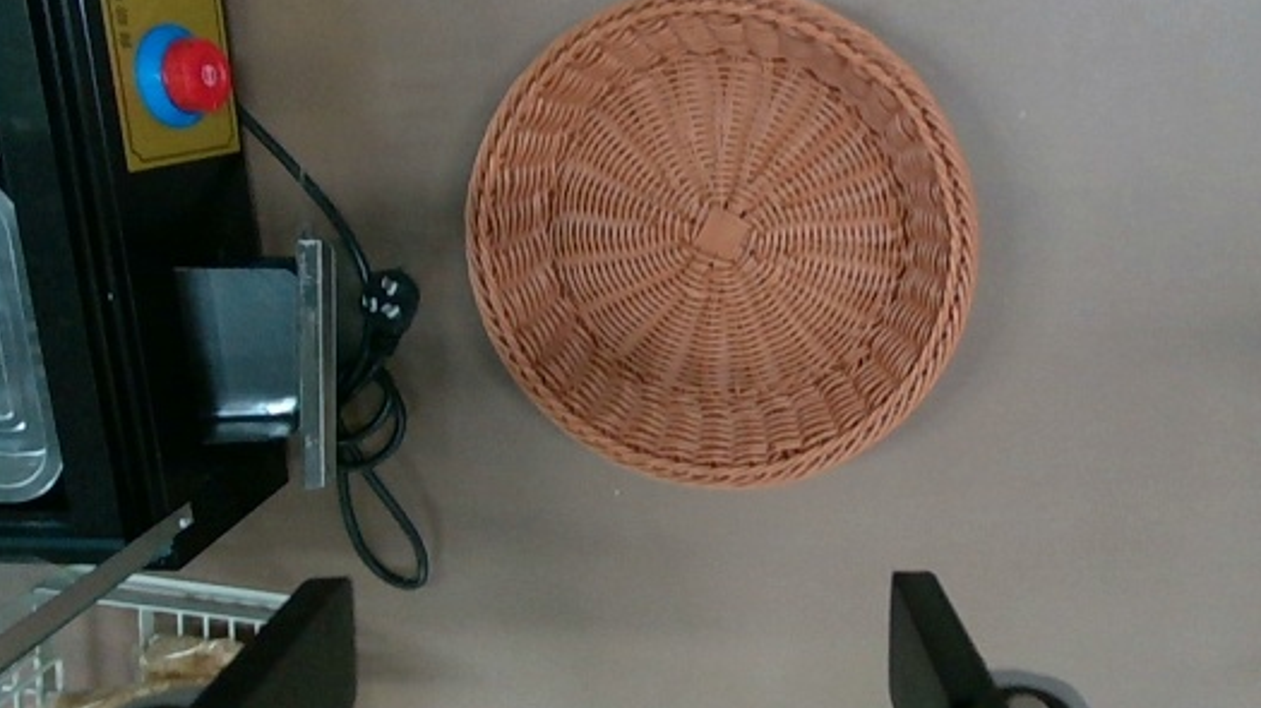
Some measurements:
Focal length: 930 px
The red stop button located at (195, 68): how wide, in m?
I'd estimate 0.036 m.
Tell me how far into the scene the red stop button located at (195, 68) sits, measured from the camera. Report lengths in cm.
About 51.8 cm from the camera.
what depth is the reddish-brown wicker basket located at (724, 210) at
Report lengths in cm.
Maybe 55.8 cm.
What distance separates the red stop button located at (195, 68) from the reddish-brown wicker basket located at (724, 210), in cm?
My estimate is 30.7 cm.
